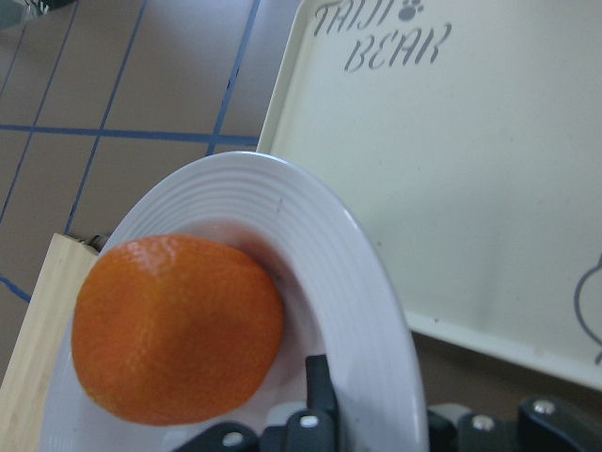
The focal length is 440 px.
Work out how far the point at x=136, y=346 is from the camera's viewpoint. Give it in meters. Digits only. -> 0.150
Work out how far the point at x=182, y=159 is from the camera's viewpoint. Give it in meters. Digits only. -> 0.462
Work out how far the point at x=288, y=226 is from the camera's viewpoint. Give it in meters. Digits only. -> 0.151
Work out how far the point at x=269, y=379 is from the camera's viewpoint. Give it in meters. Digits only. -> 0.184
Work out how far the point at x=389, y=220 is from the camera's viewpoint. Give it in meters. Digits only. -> 0.296
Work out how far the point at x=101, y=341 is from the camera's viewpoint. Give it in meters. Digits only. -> 0.161
